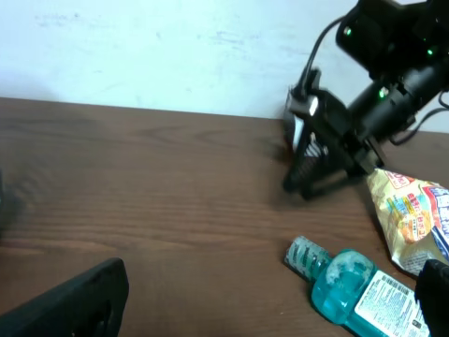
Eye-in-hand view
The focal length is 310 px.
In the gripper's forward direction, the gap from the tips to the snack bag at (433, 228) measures 0.19 m.
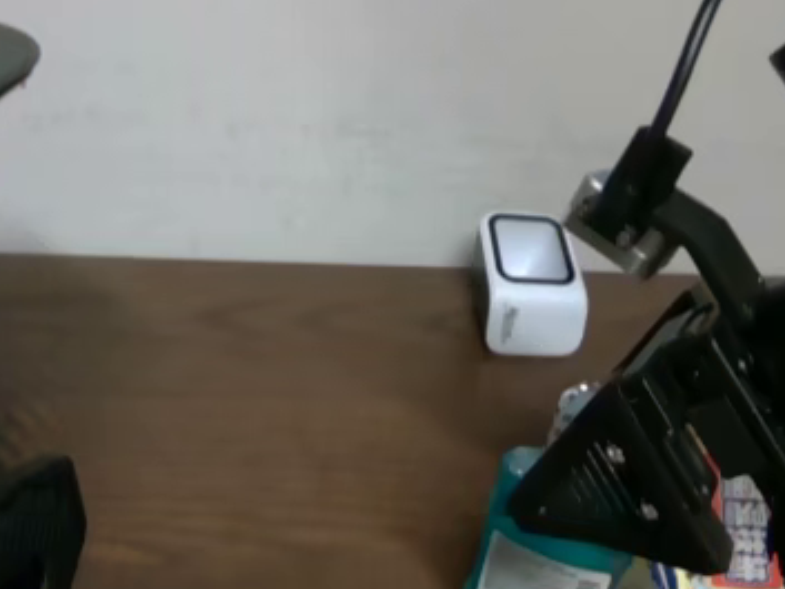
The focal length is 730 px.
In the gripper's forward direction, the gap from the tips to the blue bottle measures 0.17 m.
